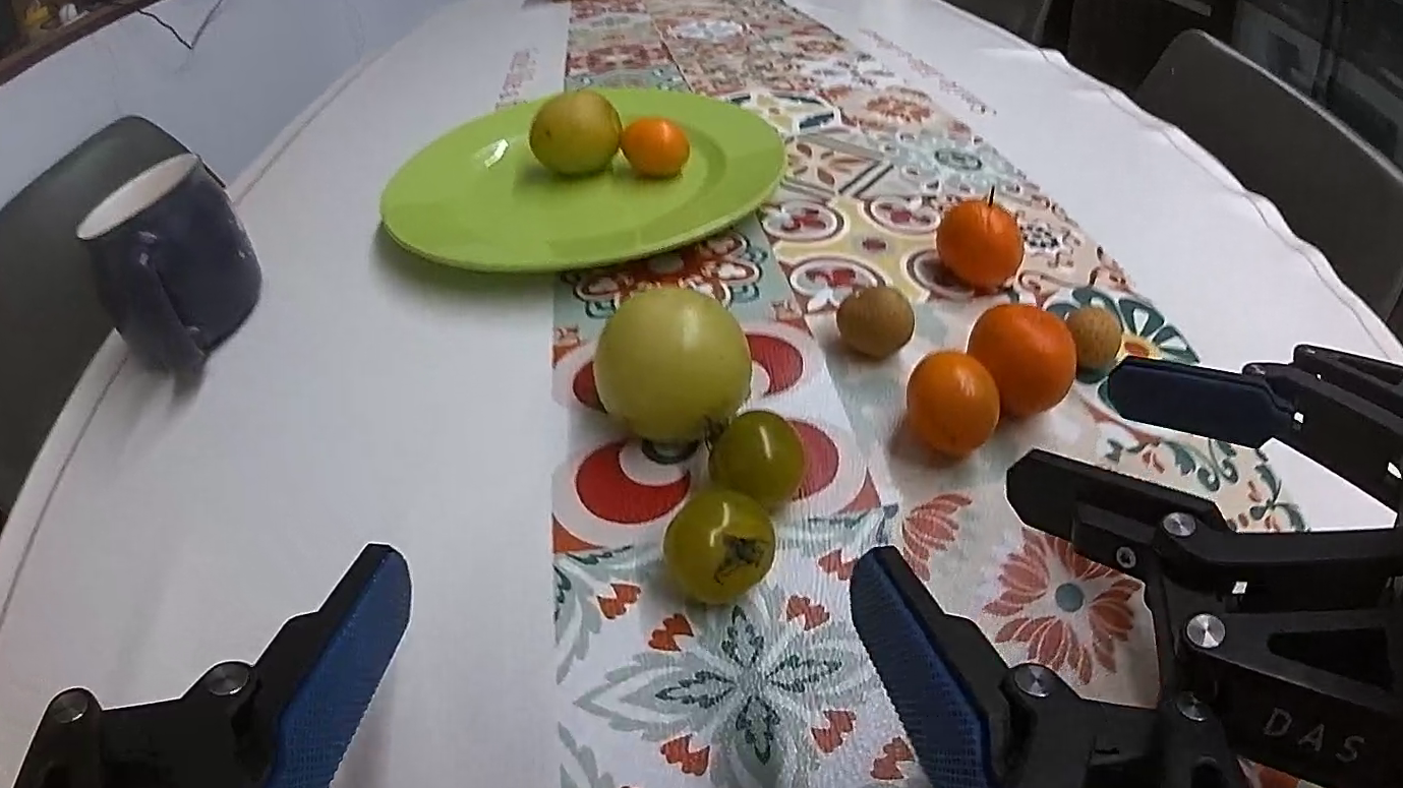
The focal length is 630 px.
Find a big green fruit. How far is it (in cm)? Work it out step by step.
Location: (674, 356)
Opposite edges: (624, 423), (723, 306)
Apparent span = √((723 - 624)² + (423 - 306)²) = 153 px
Actual span ≈ 4.6 cm
Distance = focal length × actual span / apparent span = 630 × 4.6 / 153 = 18.9 cm
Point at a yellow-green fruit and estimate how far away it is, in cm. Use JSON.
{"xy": [577, 126], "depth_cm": 30.2}
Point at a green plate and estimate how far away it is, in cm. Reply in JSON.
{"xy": [475, 204], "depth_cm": 32.2}
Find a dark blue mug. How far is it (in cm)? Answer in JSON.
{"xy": [170, 250], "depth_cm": 22.7}
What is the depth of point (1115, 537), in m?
0.092
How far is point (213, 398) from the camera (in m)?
0.242
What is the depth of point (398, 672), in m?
0.151
